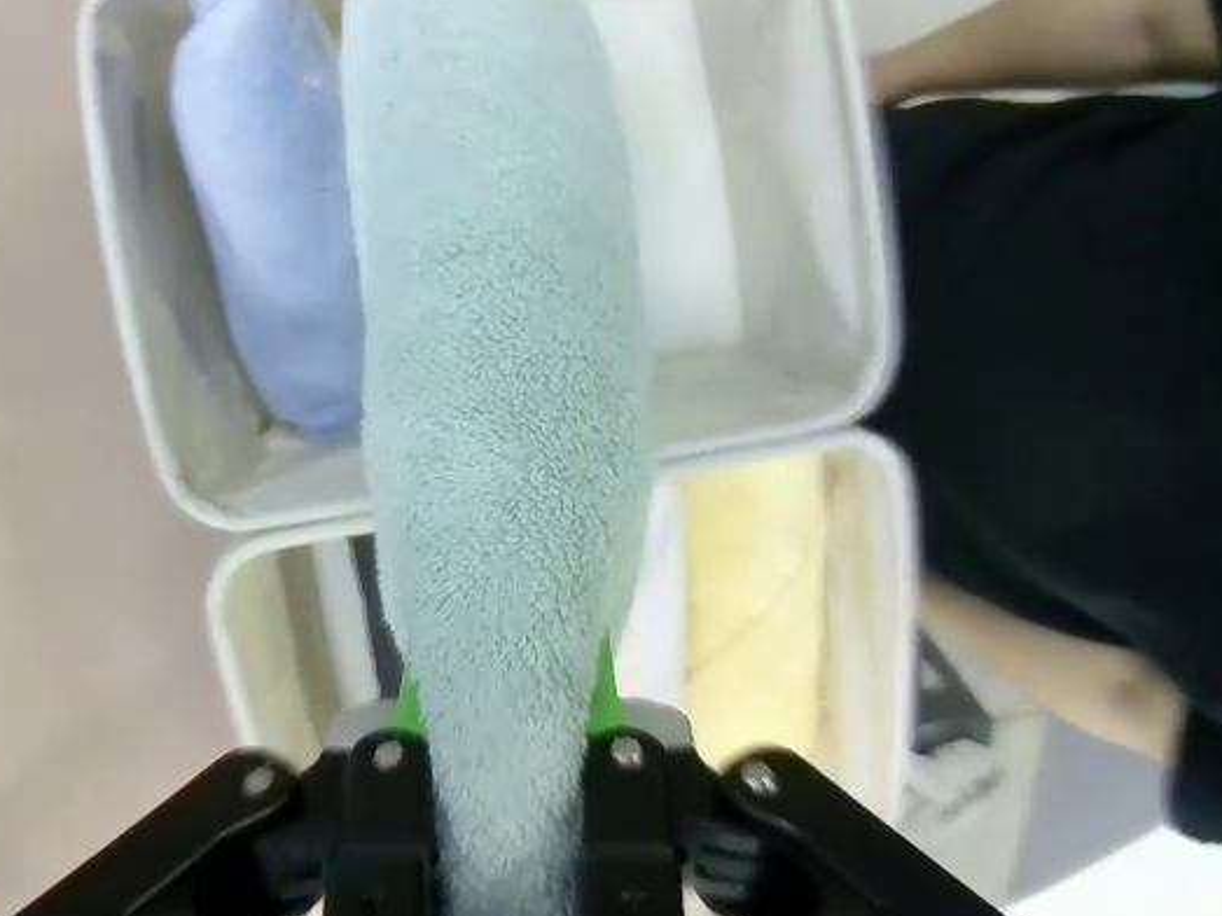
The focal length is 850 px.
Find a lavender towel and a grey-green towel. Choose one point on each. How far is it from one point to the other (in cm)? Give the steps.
Lavender towel: pixel (269, 246), depth ≈ 30.9 cm
Grey-green towel: pixel (503, 386), depth ≈ 13.0 cm
Gap across the image ≈ 10.6 cm
Depth gap = 30.9 - 13.0 = 17.9 cm
Distance = √(gap across the image² + depth gap²) = √(10.6² + 17.9²) = 20.8 cm
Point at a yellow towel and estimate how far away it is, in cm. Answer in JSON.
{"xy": [760, 552], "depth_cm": 38.3}
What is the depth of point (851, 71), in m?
0.284
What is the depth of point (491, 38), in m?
0.154
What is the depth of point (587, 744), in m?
0.107
